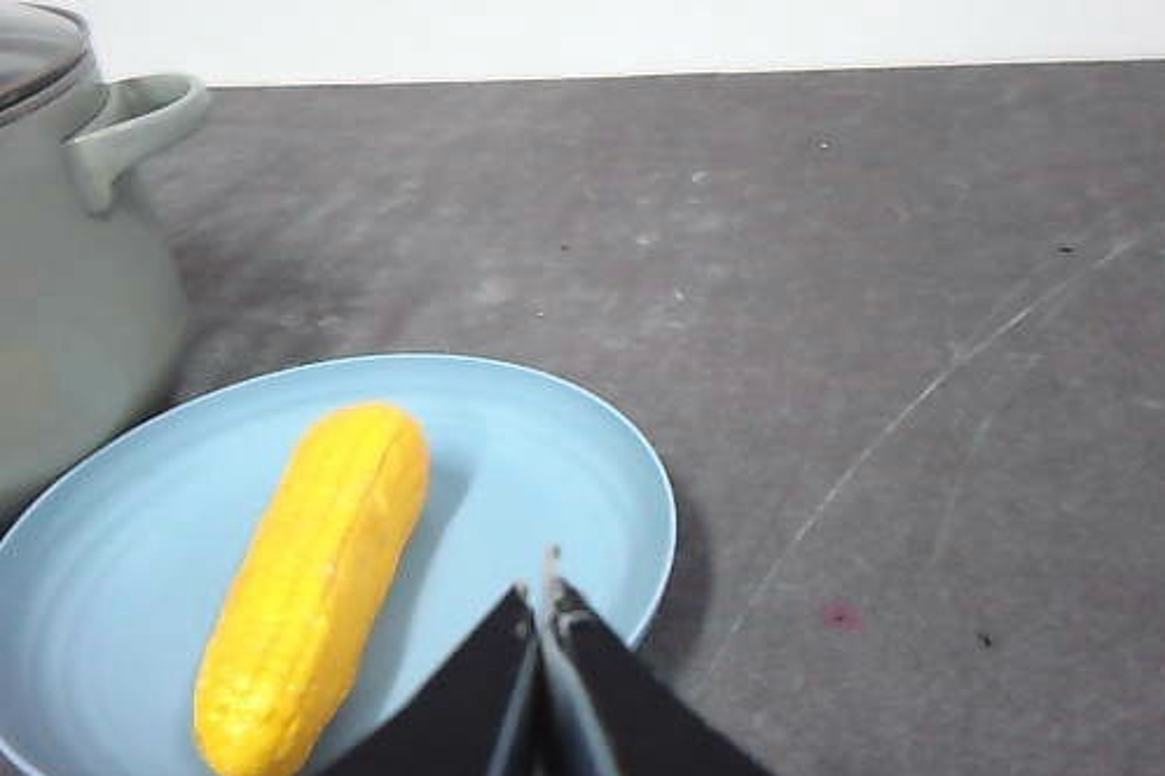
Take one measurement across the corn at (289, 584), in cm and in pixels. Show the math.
True size ≈ 3.8 cm
Edge pixels: (242, 566), (375, 618)
Size in pixels = sqrt((375 - 242)^2 + (618 - 566)^2) = 143 px
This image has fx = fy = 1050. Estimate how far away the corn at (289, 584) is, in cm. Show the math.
Depth = focal length * true size / size in pixels = 1050 * 3.8 / 143 = 27.9 cm
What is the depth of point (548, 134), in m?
0.664
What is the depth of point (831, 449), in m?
0.359
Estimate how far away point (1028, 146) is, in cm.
56.4
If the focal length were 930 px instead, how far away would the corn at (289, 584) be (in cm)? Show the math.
Depth = focal length * true size / size in pixels = 930 * 3.8 / 143 = 24.7 cm
